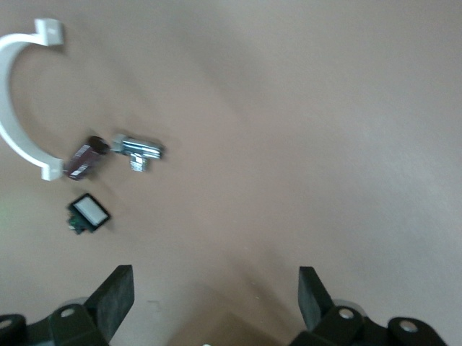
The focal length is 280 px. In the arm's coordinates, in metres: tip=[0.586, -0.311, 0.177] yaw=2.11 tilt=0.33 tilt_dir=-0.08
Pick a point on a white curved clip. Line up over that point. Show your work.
White curved clip: pixel (6, 114)
Going straight down, the gripper lands at: (254, 175)
Offset right in the picture: about -0.330 m
Offset up in the picture: about 0.070 m
Picture right, in the arm's axes = (cos(yaw), sin(yaw)) = (cos(2.11), sin(2.11)) = (-0.513, 0.858)
Picture up, in the arm's axes = (-sin(yaw), cos(yaw)) = (-0.858, -0.513)
Move = offset right * picture right + offset up * picture up = -0.330 * (-0.513, 0.858) + 0.070 * (-0.858, -0.513) = (0.109, -0.319) m
Goal = tip + move = (0.586, -0.311) + (0.109, -0.319) = (0.695, -0.630) m
Distance to move = sqrt(0.109^2 + (-0.319)^2) = 0.337 m
Lined up to begin with (within 0.02 m)? 0.337 >= 0.02, so no
